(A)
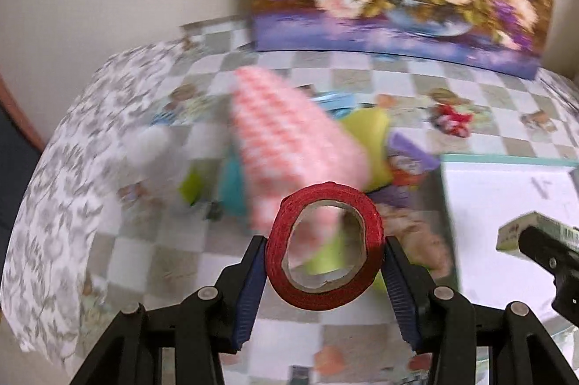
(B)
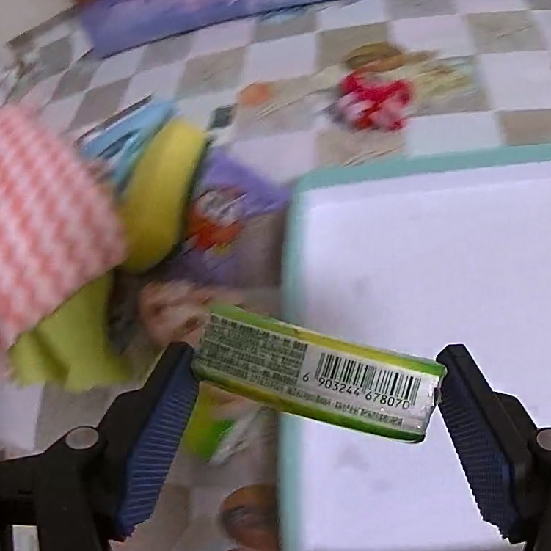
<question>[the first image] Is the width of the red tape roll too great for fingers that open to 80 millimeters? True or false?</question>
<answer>false</answer>
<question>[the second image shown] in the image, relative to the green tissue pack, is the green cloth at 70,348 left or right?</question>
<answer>left</answer>
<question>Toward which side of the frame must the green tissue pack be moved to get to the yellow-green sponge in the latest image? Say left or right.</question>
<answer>left</answer>
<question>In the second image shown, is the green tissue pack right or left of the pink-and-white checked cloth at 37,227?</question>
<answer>right</answer>
